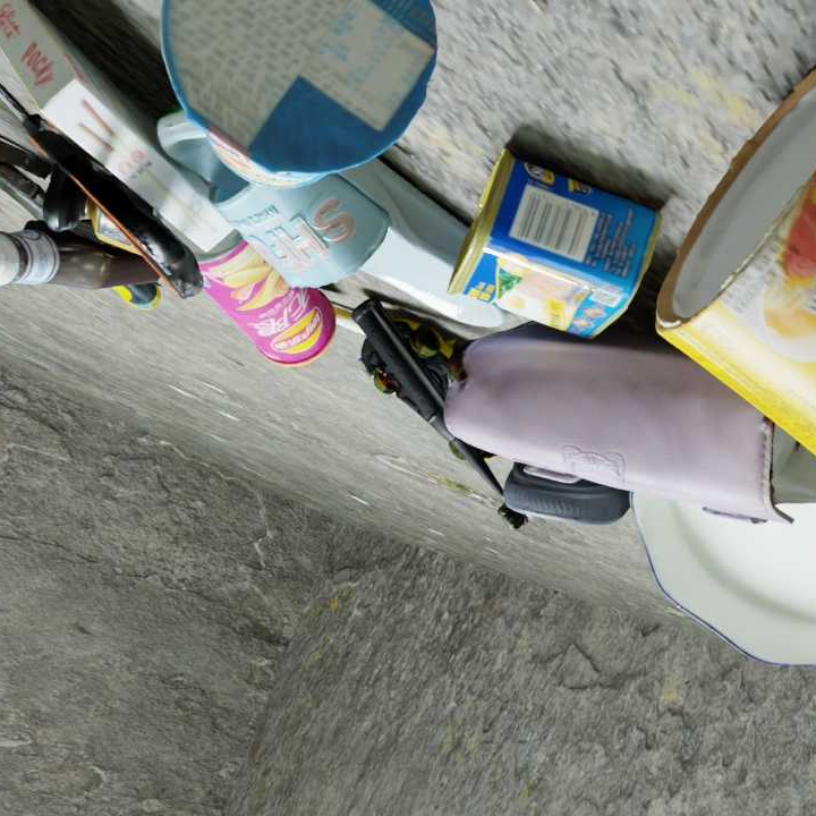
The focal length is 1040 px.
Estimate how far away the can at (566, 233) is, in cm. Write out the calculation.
Edge pixels: (473, 220), (639, 284)
Physical size parallel to the image plane ≈ 9.1 cm
Apparent size = √((639 - 473)² + (284 - 220)²) = 178 px
Distance from the camera = focal length × physical size / apparent size = 1040 × 9.1 / 178 = 53.2 cm
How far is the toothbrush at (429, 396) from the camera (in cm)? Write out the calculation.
Edge pixels: (363, 346), (527, 518)
Physical size parallel to the image plane ≈ 18.3 cm
Apparent size = √((527 - 363)² + (518 - 346)²) = 238 px
Distance from the camera = focal length × physical size / apparent size = 1040 × 18.3 / 238 = 80.0 cm
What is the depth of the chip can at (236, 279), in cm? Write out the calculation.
Edge pixels: (160, 210), (303, 365)
Physical size parallel to the image plane ≈ 15.3 cm
Apparent size = √((303 - 160)² + (365 - 210)²) = 211 px
Distance from the camera = focal length × physical size / apparent size = 1040 × 15.3 / 211 = 75.4 cm
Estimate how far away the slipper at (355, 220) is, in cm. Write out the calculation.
Edge pixels: (159, 122), (506, 322)
Physical size parallel to the image plane ≈ 23.1 cm
Apparent size = √((506 - 159)² + (322 - 122)²) = 401 px
Distance from the camera = focal length × physical size / apparent size = 1040 × 23.1 / 401 = 59.9 cm
